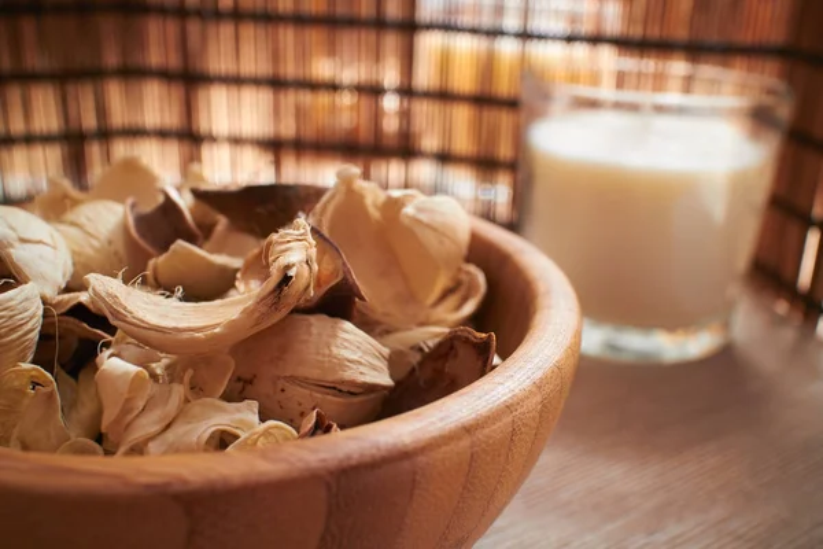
Prompt: Which one is farther, camera-wise: the glass tumbler or the dried plant piece at (x=216, y=313)?
[a] the dried plant piece
[b] the glass tumbler
Response: b

Prompt: How wide is the glass tumbler from the gripper's point of view?
[a] 8 centimeters
[b] 5 centimeters
[c] 3 centimeters
[d] 2 centimeters
Response: a

Prompt: Can u tell how long the glass rim at (x=672, y=99) is
[a] 9 centimeters
[b] 18 centimeters
Response: a

Prompt: Let me check the distance from the glass rim at (x=672, y=99) to the dried plant piece at (x=216, y=313).
[a] 19 centimeters
[b] 13 centimeters
Response: a

Prompt: how far away is the glass tumbler at (x=652, y=196) from the glass base at (x=653, y=342)
[a] 20 centimeters
[b] 8 centimeters
[c] 12 centimeters
[d] 5 centimeters
Response: d

